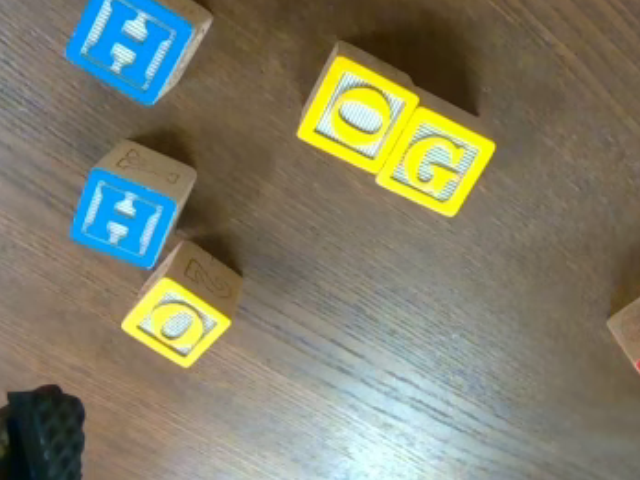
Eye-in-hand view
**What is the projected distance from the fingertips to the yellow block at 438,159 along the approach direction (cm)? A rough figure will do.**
12cm

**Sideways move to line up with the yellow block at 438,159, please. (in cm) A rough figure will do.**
2cm right

